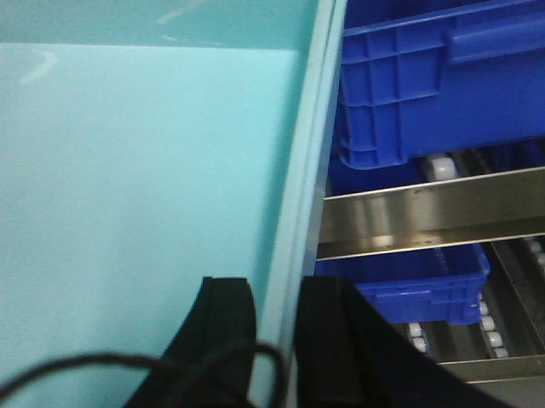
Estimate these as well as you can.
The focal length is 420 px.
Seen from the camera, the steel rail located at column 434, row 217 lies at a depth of 0.472 metres.
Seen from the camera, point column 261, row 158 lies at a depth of 0.224 metres.
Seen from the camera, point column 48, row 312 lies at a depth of 0.196 metres.
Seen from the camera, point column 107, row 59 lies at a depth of 0.246 metres.
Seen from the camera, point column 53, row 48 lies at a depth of 0.254 metres.
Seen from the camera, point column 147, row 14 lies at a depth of 0.242 metres.
